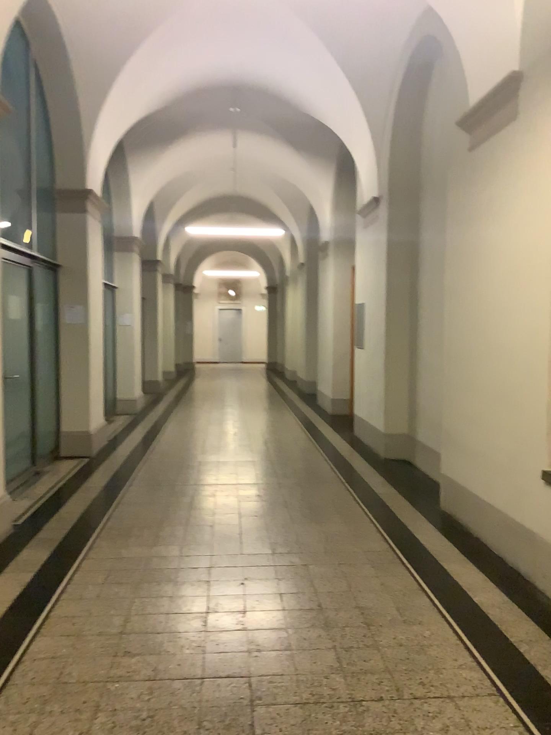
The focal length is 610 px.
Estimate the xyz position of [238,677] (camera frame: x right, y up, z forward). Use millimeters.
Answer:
(-152, -1341, 2574)

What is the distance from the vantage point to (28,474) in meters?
4.96

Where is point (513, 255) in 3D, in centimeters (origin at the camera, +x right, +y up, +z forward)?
(149, 65, 380)

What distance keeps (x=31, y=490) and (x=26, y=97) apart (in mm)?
2917

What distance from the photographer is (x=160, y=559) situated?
3.87m

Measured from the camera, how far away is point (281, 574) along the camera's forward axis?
144 inches

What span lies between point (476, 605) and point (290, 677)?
1.21m

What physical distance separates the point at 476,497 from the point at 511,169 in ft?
7.47

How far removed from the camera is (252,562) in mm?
3834

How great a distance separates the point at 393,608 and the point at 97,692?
1.53 metres

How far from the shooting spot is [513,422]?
3.78 m

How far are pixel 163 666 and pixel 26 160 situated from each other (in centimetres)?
375

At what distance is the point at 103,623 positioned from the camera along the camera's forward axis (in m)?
3.04

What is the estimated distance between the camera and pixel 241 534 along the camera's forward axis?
4352 mm

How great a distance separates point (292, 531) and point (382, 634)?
60.2 inches

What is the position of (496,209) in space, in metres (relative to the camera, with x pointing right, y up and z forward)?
(1.48, 1.00, 4.07)

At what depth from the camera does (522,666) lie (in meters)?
2.68

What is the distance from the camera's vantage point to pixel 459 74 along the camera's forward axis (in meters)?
4.68
